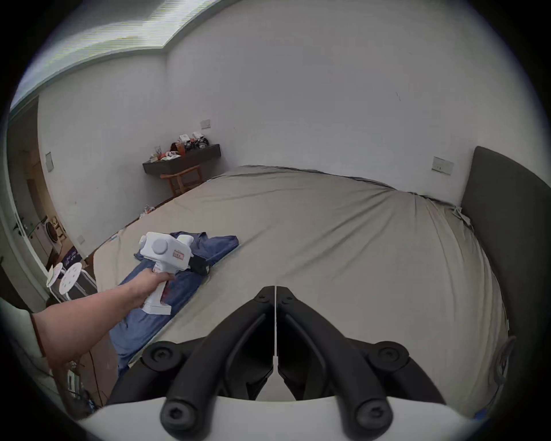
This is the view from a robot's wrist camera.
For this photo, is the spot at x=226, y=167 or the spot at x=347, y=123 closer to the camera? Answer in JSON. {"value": "spot at x=347, y=123"}
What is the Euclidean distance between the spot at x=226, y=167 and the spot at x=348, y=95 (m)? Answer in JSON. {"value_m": 1.379}
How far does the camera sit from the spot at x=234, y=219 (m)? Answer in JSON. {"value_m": 0.731}
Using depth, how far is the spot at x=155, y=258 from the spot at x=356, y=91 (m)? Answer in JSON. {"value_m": 1.305}
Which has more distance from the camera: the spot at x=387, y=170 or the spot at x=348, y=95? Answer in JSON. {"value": "spot at x=387, y=170"}
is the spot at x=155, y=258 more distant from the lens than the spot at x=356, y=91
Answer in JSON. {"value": false}
